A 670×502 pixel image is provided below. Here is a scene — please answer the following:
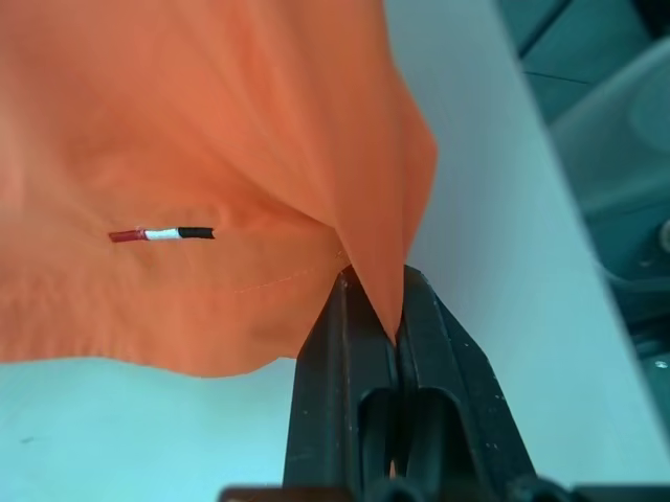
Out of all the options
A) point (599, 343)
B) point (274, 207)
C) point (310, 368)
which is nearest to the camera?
point (310, 368)

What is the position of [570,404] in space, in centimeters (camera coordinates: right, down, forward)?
(7.2, 4.7, 12.5)

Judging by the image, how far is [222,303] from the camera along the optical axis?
0.113 m

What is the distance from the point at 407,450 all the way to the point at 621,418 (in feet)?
0.315

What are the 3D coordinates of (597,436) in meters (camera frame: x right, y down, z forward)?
(0.080, 0.057, 0.123)

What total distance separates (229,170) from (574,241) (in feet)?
0.342

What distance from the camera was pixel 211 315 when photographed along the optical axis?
0.115m

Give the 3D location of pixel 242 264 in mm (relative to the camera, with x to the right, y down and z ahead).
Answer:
(-24, 3, 107)

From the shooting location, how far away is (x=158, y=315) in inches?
4.86

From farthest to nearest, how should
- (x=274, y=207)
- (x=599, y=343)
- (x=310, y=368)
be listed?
(x=599, y=343)
(x=274, y=207)
(x=310, y=368)

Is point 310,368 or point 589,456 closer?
point 310,368

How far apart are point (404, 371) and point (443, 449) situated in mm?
13

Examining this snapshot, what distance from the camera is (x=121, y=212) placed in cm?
12.2

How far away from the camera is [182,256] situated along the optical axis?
0.115m

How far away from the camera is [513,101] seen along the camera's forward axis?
12.8 centimetres

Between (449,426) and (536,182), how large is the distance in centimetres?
9.4

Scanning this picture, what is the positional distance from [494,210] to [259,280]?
7.5 cm

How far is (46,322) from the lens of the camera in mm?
139

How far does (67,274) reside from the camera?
134 mm

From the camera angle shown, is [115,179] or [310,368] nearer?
[310,368]

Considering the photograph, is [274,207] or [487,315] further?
[487,315]

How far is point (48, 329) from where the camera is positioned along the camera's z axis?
0.458 feet

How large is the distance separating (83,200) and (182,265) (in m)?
0.041
